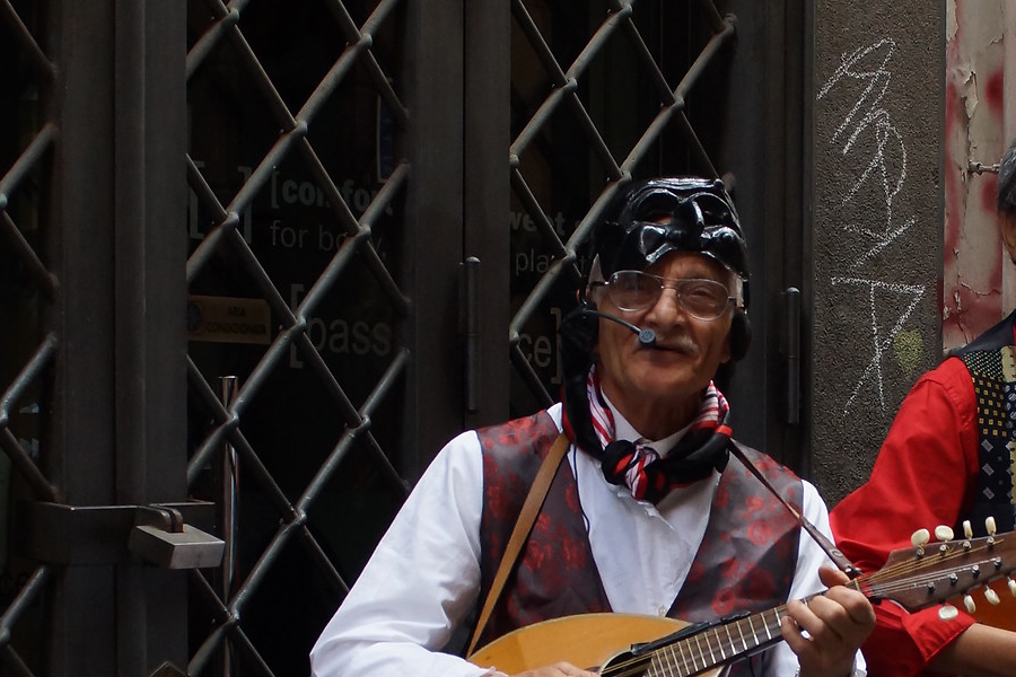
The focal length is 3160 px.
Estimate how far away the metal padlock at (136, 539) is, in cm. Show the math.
Edge pixels: (26, 539), (223, 539)
Actual span: about 20.4 cm
Span in pixels = 223 - 26 = 197 px
Distance from the camera = focal length * actual span / span in pixels = 3160 * 20.4 / 197 = 327.2 cm
